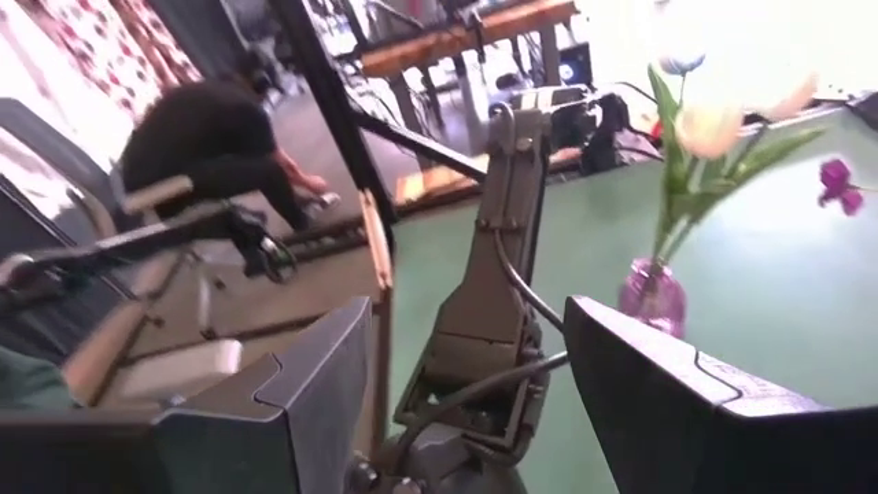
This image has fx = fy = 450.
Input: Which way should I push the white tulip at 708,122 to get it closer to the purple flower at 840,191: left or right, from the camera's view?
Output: right
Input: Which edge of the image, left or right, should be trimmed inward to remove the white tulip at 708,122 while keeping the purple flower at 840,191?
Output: left
